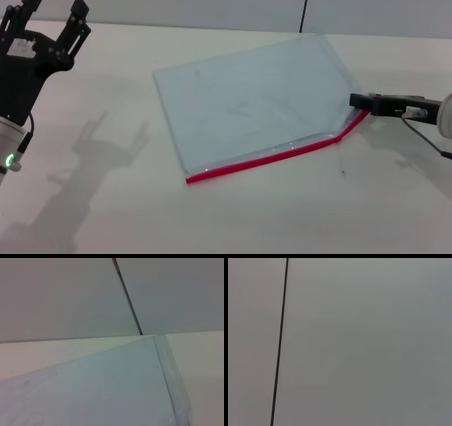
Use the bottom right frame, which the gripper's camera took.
the wall at (381, 353) depth value - 0.48 m
the point at (252, 339) distance from the point at (382, 385) - 0.24 m
the point at (382, 385) range from camera - 0.46 m
